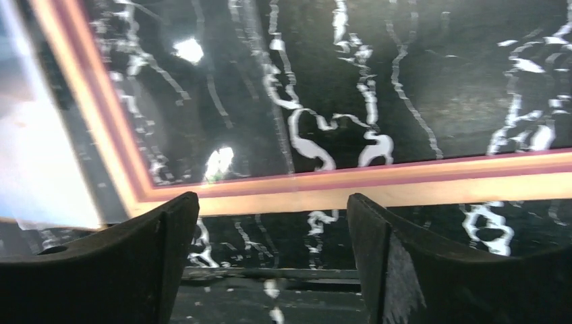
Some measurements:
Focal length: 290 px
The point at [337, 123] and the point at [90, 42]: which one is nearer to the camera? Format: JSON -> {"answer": "point at [337, 123]"}
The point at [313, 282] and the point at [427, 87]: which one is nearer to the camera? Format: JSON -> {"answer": "point at [427, 87]"}
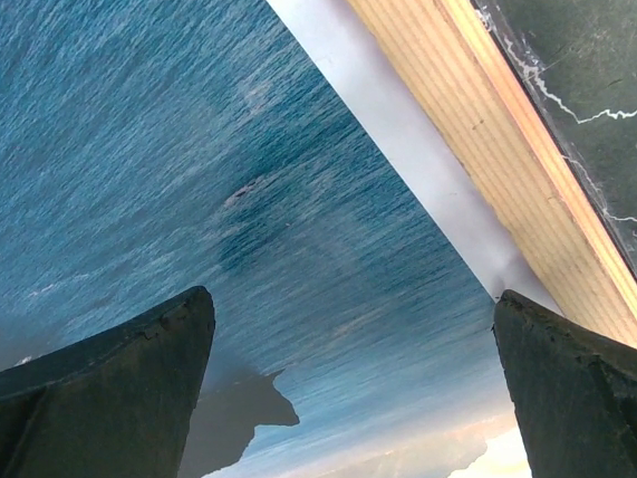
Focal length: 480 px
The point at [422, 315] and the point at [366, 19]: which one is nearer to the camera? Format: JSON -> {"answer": "point at [366, 19]"}
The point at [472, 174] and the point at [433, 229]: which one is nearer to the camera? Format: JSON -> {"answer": "point at [472, 174]"}
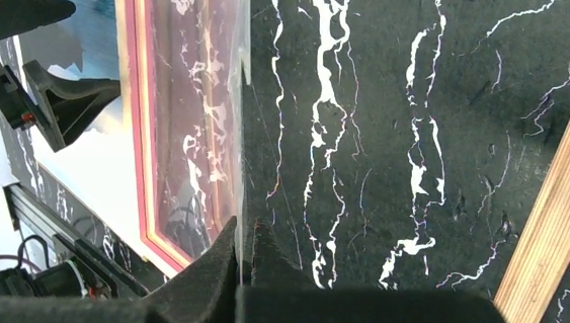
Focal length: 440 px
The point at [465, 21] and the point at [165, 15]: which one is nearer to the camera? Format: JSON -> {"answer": "point at [465, 21]"}
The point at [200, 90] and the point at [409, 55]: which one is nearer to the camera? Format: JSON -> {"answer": "point at [409, 55]"}
